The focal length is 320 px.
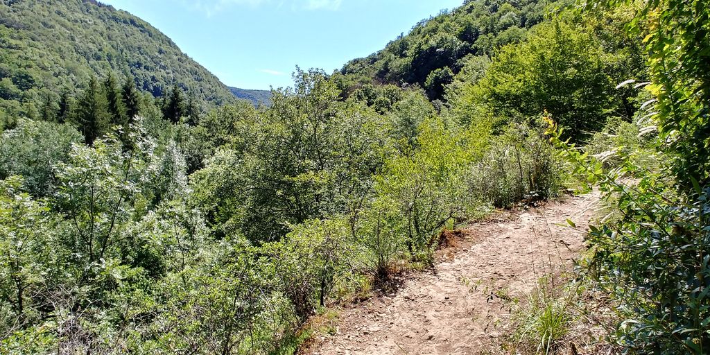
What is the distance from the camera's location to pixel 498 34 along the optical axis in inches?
2638

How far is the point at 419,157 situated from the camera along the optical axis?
705cm

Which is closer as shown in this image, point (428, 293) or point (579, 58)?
point (428, 293)

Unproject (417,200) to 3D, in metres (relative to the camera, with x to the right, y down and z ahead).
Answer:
(1.31, 0.49, 6.68)

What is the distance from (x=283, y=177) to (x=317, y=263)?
24.7 feet

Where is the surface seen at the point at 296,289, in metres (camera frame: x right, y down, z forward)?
(-0.96, 1.83, 5.22)

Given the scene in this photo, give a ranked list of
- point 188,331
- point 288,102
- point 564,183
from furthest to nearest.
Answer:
point 288,102 → point 564,183 → point 188,331

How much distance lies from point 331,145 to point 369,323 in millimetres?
8805

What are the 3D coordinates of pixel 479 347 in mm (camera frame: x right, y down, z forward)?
(1420, 1934, 3641)

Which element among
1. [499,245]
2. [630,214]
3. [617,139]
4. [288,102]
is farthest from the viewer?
[288,102]

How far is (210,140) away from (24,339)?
35583 millimetres

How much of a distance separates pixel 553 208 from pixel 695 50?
5.95 meters

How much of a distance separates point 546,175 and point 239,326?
7.52 m

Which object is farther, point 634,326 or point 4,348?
point 4,348

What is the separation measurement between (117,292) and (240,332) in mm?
6858

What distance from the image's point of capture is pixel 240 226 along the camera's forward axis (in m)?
12.6

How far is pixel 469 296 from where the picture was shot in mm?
4691

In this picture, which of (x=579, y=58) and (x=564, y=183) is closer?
(x=564, y=183)

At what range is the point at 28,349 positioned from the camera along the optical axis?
451 cm

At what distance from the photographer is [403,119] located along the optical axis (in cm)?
2505

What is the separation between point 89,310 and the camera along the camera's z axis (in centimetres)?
663

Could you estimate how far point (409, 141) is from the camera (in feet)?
75.7

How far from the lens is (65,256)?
970 cm
